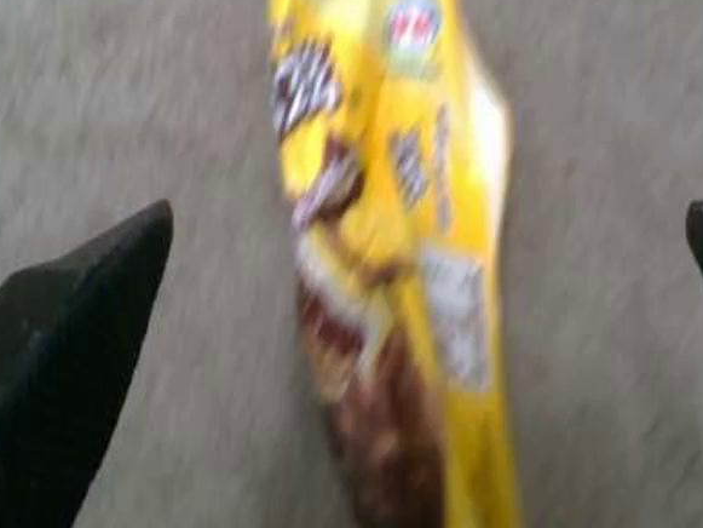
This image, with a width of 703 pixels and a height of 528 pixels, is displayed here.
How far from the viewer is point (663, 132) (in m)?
0.202

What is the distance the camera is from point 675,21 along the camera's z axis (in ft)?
0.713

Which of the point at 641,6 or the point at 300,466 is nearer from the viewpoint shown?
the point at 300,466

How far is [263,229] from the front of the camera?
0.185m

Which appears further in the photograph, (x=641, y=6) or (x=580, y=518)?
(x=641, y=6)

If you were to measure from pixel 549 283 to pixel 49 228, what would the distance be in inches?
6.09

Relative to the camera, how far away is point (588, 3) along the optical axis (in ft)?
0.714

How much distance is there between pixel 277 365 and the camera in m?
0.173

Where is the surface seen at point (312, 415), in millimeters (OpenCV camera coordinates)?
(-11, 32, 169)

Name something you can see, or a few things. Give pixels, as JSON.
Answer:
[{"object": "yellow wrapper", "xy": [396, 258]}]

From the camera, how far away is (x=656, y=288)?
7.26 inches

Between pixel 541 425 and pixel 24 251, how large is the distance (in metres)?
0.157

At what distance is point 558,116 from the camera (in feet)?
0.662

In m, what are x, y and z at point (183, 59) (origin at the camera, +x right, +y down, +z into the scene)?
(-0.058, -0.053, 0.202)

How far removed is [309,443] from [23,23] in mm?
147

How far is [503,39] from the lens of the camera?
0.692 feet

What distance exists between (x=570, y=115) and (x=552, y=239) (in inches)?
1.50
